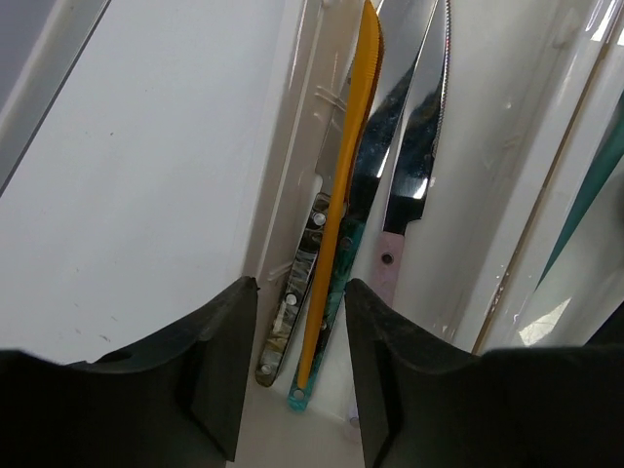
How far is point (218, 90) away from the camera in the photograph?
0.212 m

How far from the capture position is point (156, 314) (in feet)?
0.831

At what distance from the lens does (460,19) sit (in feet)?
0.530

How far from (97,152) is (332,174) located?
0.546ft

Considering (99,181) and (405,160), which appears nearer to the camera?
(405,160)

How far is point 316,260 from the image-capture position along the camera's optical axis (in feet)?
0.644

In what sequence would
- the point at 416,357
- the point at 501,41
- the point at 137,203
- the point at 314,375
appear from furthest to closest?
the point at 137,203 > the point at 314,375 > the point at 501,41 > the point at 416,357

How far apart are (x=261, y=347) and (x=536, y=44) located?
194 mm

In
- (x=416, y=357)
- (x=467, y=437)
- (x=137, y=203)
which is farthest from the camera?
(x=137, y=203)

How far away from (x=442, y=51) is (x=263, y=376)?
0.621ft

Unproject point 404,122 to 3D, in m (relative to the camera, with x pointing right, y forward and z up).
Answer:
(0.041, 0.174, 0.053)

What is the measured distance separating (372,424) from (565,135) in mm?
96

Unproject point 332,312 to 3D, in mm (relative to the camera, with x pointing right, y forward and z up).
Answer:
(9, 197, -38)

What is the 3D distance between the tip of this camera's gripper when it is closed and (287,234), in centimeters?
4.0

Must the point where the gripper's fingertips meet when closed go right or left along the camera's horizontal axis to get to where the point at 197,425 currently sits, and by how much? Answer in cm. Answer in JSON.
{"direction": "left", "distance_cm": 1.7}

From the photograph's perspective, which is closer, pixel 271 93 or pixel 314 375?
pixel 271 93

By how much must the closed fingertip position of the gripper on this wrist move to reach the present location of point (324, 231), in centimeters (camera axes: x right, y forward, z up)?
(1.1, 4.2, 2.0)

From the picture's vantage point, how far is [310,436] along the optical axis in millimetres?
209

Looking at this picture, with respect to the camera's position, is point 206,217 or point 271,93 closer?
point 271,93

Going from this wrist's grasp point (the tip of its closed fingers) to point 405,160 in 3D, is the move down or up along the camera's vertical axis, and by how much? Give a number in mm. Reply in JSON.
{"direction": "up", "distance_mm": 53}

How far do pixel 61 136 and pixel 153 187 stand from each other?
3.33 inches

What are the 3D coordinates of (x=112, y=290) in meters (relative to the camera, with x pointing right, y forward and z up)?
(-0.141, 0.264, -0.035)

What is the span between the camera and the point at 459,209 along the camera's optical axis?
6.85 inches

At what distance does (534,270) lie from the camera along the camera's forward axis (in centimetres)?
11.7

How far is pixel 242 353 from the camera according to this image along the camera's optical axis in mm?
114

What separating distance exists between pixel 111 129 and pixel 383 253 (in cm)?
19.0

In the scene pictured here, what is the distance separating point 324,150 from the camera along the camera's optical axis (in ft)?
0.617
